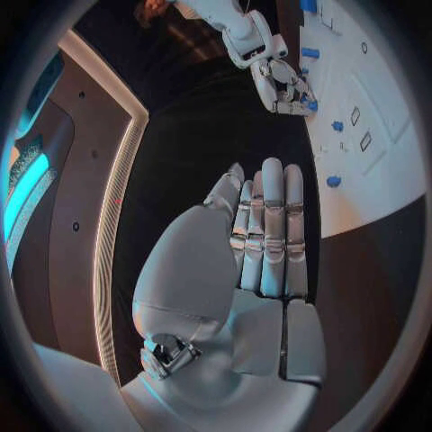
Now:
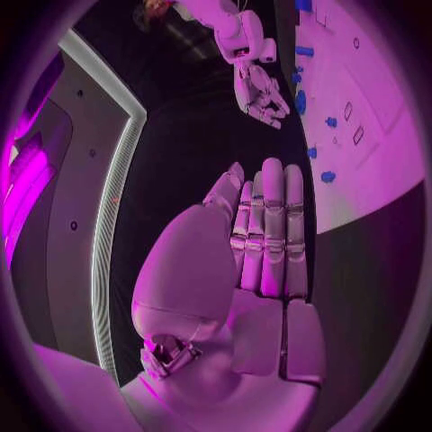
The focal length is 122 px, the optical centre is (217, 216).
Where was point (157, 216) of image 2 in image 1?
[160, 218]
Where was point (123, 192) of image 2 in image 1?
[125, 193]
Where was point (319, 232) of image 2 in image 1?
[323, 237]
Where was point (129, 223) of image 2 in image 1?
[131, 225]
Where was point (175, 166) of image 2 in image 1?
[177, 168]
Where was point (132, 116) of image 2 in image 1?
[134, 117]
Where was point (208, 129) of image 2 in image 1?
[210, 130]
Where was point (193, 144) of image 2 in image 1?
[196, 145]
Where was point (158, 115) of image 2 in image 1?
[160, 116]
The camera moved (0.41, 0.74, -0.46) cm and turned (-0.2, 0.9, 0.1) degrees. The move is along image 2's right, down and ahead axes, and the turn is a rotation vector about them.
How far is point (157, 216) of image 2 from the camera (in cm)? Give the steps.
Same point in image 1: (160, 218)
Lens distortion: too large to triangulate
Estimated depth ~ 75.7 cm
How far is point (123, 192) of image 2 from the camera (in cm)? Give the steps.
Same point in image 1: (125, 193)
Lens distortion: too large to triangulate
Estimated depth ~ 99.1 cm
